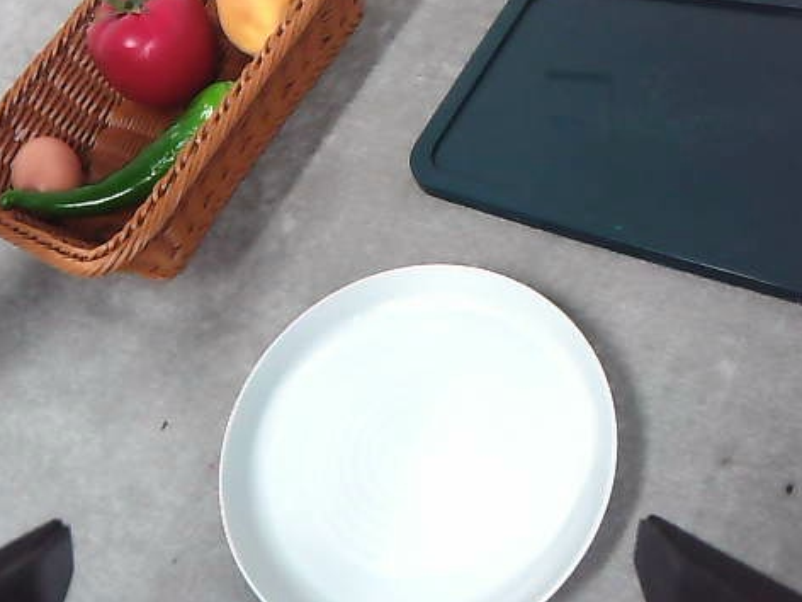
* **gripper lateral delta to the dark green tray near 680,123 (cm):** 16.2 to the right
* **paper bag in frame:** NO.
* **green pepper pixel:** 121,176
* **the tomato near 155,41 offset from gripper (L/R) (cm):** 12.3 to the left
